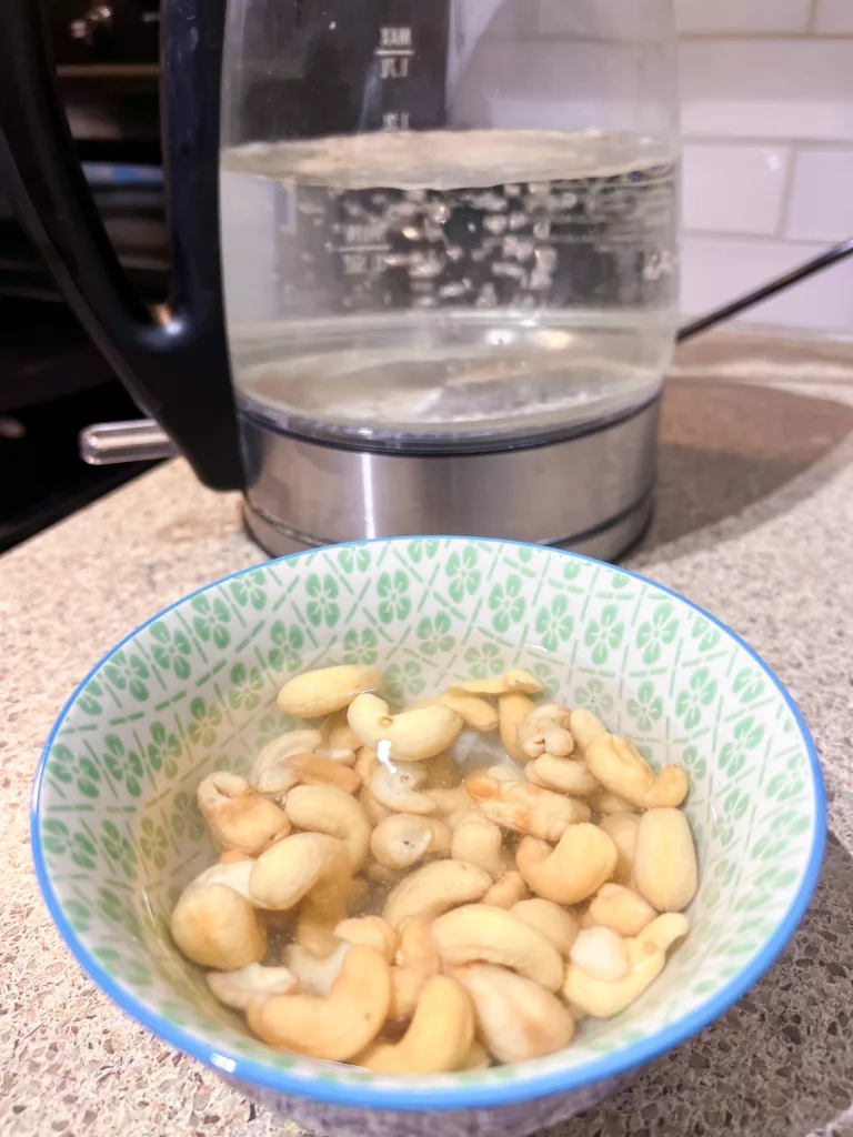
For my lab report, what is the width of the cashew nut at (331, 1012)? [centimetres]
1.3

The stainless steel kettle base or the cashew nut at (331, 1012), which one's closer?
cashew nut

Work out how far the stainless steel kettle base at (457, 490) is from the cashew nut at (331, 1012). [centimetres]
19.1

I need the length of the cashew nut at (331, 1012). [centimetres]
2.7

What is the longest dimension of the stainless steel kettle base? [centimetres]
12.8

